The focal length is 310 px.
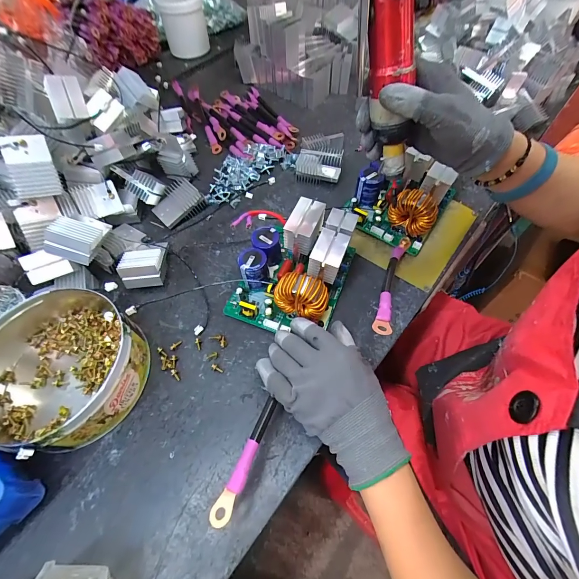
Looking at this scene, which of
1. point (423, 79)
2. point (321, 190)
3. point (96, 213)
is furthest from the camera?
point (321, 190)

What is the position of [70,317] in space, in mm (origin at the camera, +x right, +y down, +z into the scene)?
(-257, 33, 368)

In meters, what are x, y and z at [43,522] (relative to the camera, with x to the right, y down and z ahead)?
(-0.215, 0.204, 0.275)

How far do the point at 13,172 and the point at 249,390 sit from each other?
372 mm

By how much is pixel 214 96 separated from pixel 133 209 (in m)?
0.484

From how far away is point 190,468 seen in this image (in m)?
0.294

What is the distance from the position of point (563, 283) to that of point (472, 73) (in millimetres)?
470

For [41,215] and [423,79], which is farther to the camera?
[41,215]

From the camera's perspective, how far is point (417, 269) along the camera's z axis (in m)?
0.405

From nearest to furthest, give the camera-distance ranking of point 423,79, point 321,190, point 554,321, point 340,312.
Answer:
point 554,321 < point 423,79 < point 340,312 < point 321,190

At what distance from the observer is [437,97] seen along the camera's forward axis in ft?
0.883

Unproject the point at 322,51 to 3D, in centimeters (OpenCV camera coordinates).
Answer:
(6.9, -50.6, 66.8)

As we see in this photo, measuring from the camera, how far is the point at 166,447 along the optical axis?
304mm

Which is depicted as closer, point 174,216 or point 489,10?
point 174,216

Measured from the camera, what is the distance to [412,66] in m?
0.270

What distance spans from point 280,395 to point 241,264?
0.495 ft

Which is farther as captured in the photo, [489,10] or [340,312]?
[489,10]

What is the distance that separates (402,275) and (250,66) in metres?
0.562

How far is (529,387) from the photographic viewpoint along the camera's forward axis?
0.771 ft

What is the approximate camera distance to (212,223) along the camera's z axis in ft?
1.503

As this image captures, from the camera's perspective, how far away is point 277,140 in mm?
542

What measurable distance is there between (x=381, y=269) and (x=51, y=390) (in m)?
0.398

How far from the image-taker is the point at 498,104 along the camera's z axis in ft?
1.811
